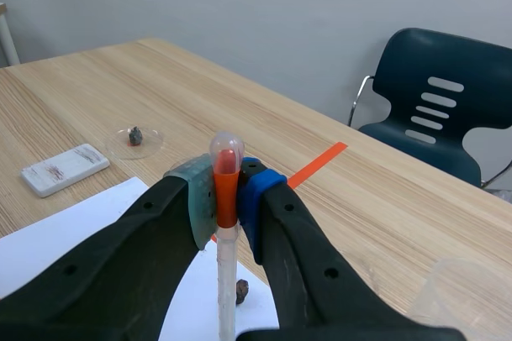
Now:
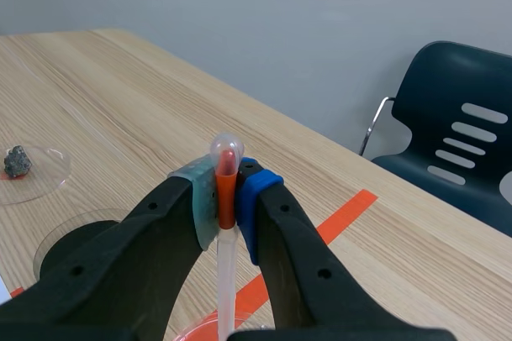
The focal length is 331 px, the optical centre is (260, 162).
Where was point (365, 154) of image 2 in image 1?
[352, 123]
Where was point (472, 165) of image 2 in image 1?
[440, 127]
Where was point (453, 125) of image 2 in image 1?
[422, 95]
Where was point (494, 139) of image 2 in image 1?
[455, 104]
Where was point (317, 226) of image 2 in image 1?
[310, 162]
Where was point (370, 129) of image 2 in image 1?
[355, 103]
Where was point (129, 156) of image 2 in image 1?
[194, 130]
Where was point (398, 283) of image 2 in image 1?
[355, 187]
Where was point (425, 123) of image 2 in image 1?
[400, 95]
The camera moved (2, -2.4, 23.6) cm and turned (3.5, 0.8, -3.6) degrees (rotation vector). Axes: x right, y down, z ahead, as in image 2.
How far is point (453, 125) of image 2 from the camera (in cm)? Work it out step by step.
In image 1: (422, 95)
Lens distortion: small
Corrected for the turn = (422, 95) rotated by (-3.5, -0.8, 3.6) degrees = (418, 126)
Shift in x = 418 - 453 = -35 px
Pixels from centre = 418 - 260 = 158 px
Depth = (focal length * move right - pixels from centre * move ahead) / shift = (331 * 2 - 158 * 23.6) / (-35) = (662 - 3728.8) / (-35) = -3066.8 / (-35) = 87.6 cm
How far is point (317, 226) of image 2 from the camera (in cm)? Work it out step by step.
In image 1: (310, 162)
Lens distortion: small
Corrected for the turn = (310, 162) rotated by (-3.5, -0.8, 3.6) degrees = (305, 185)
Shift in y = 185 - 226 = -41 px
Pixels from centre = 185 - 162 = 23 px
Depth = (focal length * move down - pixels from centre * move ahead) / shift = (331 * (-2.4) - 23 * 23.6) / (-41) = (-794.4 - 542.8) / (-41) = -1337.2 / (-41) = 32.6 cm
